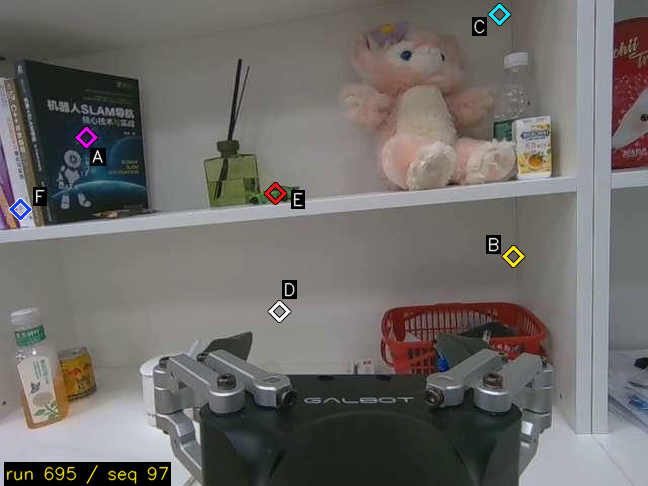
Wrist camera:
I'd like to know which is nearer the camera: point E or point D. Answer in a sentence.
It's point E.
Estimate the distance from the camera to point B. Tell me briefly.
290mm or so.
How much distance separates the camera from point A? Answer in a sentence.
That's 273mm.
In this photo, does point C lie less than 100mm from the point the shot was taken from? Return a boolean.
false
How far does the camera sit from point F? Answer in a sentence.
It's roughly 262mm from the lens.
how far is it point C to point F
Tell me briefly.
Best guess: 342mm.
